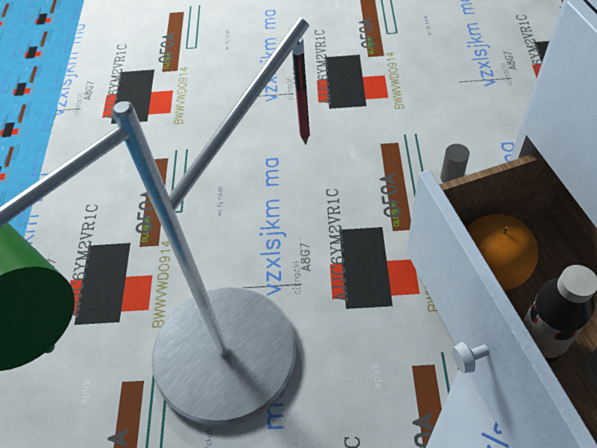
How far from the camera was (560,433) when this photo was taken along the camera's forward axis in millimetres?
470

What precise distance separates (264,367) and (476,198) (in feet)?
0.924

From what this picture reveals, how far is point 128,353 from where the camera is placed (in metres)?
0.680

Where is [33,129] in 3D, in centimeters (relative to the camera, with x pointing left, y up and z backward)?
(78.4, 27.9, -184.1)

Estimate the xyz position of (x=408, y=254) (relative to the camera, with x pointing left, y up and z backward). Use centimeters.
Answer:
(-12.5, -3.4, -70.7)

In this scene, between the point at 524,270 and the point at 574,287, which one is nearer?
the point at 574,287

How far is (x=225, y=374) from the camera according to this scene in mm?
645

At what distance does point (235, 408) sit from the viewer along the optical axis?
0.625m

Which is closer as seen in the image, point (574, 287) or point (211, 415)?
point (574, 287)

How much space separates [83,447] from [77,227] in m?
0.275

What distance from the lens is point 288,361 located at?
649mm

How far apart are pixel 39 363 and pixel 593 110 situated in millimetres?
598

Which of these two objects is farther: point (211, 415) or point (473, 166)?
point (473, 166)

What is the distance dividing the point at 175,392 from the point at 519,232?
38.6 cm

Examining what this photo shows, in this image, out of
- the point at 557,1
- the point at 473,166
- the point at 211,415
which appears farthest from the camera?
the point at 557,1

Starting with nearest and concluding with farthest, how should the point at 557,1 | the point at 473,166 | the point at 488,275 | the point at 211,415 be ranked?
the point at 488,275 < the point at 211,415 < the point at 473,166 < the point at 557,1

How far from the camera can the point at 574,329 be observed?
561 mm

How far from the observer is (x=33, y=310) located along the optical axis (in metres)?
0.388

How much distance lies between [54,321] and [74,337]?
1.027 ft

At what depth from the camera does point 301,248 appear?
74.1 centimetres

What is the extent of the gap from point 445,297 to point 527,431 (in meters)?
0.149

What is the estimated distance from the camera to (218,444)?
620mm

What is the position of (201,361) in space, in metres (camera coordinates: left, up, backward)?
(0.102, -0.145, -0.655)
